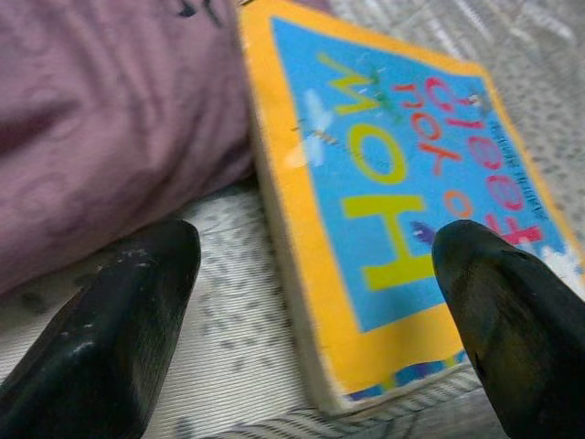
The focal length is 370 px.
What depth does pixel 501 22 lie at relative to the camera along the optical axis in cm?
37.2

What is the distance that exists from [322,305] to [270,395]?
37 mm

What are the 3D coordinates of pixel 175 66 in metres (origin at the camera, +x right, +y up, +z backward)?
(-0.038, 0.049, -0.117)

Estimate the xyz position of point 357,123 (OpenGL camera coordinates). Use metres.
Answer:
(0.027, 0.041, -0.160)

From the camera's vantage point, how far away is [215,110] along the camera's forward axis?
0.128m

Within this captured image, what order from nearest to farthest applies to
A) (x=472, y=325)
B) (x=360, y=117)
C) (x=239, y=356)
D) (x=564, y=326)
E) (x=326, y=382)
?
(x=564, y=326), (x=472, y=325), (x=326, y=382), (x=239, y=356), (x=360, y=117)

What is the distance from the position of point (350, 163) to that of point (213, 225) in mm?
60

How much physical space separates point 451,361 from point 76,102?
0.140m

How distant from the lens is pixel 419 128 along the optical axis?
0.603ft

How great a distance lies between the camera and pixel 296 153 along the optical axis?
13.6cm

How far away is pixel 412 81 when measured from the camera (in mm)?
201

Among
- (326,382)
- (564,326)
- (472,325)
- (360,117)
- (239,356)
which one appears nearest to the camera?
(564,326)

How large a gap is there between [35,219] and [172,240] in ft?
0.101

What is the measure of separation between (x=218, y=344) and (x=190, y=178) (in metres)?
0.058

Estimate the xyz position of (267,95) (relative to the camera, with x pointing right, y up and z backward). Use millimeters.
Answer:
(-10, 46, -139)

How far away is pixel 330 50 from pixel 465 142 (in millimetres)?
90

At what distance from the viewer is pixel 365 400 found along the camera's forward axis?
0.357ft

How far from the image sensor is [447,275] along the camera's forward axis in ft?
0.310

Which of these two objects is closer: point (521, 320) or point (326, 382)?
point (521, 320)

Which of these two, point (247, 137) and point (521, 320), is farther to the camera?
point (247, 137)

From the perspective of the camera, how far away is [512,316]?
6.7cm

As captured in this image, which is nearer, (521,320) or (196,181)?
(521,320)

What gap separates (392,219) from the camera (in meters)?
0.145
